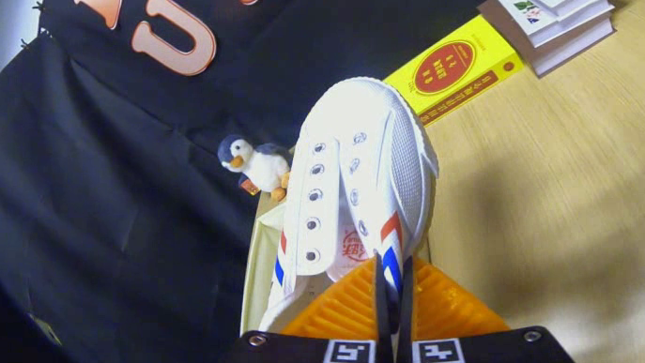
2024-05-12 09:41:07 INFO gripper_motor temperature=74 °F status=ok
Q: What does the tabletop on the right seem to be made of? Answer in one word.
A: Wood
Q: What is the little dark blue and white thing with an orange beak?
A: A toy penguin
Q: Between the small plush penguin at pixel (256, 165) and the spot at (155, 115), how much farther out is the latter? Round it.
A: around 28 cm
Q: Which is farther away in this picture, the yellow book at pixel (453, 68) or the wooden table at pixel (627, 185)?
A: the yellow book
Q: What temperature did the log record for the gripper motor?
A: 74 °F
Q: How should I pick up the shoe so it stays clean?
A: Gently, with clean hands
